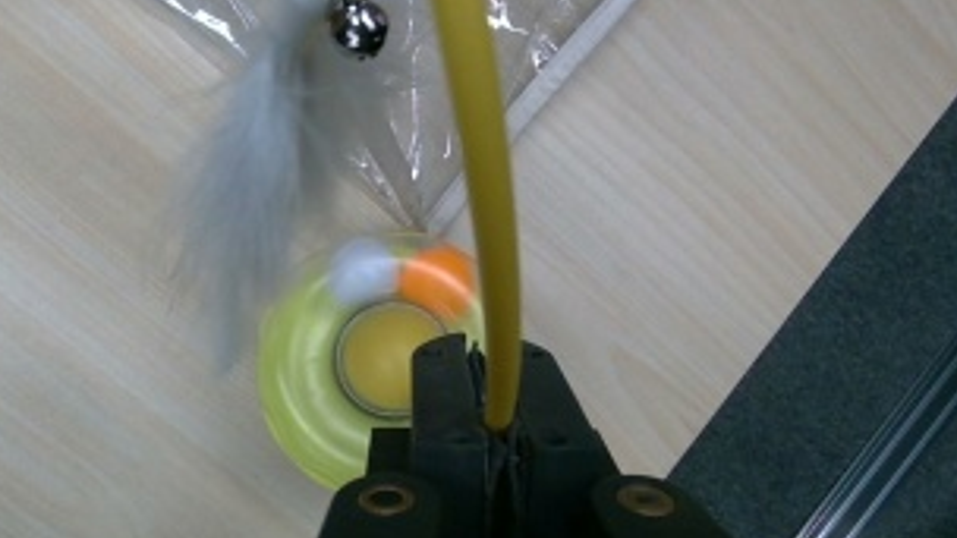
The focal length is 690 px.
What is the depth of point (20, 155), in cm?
26.5
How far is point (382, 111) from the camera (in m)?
0.286
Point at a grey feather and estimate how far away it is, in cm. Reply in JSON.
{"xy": [240, 174], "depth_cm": 27.9}
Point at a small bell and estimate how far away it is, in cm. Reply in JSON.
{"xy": [360, 26], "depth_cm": 26.6}
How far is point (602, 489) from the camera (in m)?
0.074
